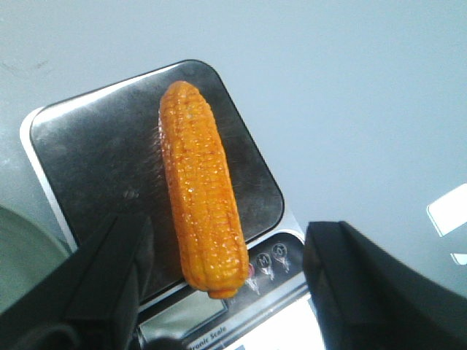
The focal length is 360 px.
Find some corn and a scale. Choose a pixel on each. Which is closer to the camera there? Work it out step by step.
Corn: pixel (205, 213), depth ~ 20.1 cm
Scale: pixel (91, 144), depth ~ 23.3 cm
Comparison: 20.1 < 23.3
Closer: corn
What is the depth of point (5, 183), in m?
0.246
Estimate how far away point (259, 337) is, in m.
0.245
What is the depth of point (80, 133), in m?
0.233
